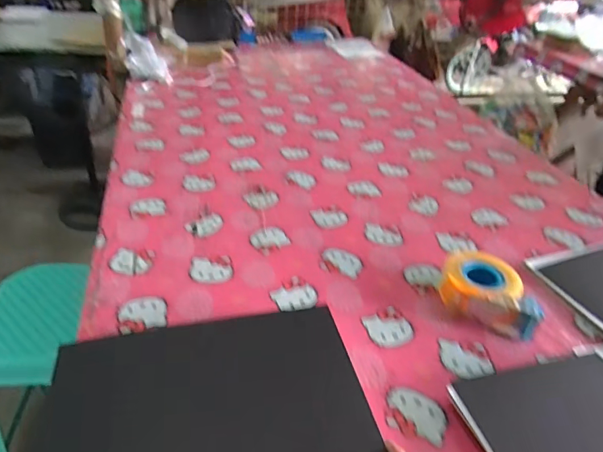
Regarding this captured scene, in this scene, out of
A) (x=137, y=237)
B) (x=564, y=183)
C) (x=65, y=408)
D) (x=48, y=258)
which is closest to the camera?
(x=65, y=408)

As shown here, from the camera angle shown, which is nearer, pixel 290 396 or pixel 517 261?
pixel 290 396

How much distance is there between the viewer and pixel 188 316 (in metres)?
0.708

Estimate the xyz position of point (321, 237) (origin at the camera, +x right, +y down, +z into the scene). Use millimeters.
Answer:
(41, 23, 901)

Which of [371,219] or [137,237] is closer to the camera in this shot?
[137,237]

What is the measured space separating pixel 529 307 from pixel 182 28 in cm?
170.9

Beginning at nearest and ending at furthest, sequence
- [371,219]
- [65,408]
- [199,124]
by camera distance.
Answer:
[65,408] < [371,219] < [199,124]

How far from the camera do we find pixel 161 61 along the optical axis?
164.3 cm

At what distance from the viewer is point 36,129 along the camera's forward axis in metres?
2.482

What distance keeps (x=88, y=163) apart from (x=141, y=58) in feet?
2.796

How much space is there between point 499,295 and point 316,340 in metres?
0.308

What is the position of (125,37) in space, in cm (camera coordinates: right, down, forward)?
(-66.4, -71.1, 159.2)

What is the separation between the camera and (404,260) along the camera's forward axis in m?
0.857

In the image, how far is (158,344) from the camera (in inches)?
28.18

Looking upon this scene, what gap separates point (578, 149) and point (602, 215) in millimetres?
1032

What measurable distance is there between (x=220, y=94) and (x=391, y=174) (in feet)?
2.443

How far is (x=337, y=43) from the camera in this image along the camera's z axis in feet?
7.413

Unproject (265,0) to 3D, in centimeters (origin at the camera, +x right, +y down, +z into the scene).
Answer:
(-18.9, -116.2, 220.9)

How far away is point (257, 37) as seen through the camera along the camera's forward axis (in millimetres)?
2149

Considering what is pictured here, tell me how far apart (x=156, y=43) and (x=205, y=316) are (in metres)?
1.387

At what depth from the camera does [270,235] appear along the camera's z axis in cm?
88.9

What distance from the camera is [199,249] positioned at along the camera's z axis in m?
0.836

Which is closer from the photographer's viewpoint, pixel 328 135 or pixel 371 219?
pixel 371 219
